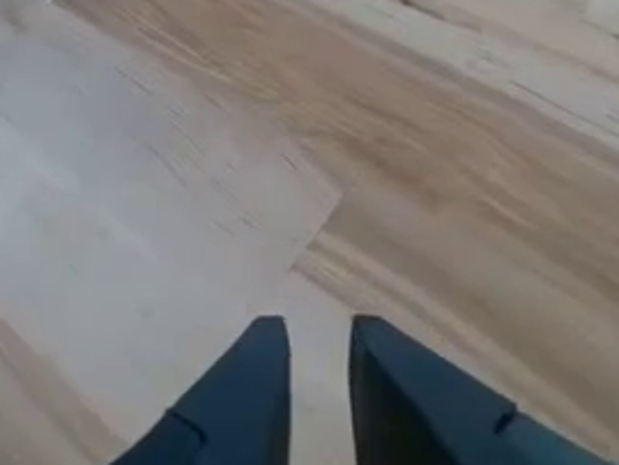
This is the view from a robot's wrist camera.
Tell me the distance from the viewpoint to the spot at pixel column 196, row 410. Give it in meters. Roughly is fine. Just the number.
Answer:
0.07
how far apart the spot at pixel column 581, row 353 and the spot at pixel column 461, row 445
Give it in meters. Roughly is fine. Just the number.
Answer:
0.09
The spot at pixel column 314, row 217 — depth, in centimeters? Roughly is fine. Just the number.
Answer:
17
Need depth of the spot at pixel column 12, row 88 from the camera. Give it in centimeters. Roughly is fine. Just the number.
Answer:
21
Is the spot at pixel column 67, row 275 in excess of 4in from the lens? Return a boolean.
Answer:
True
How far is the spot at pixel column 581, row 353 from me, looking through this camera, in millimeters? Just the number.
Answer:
148
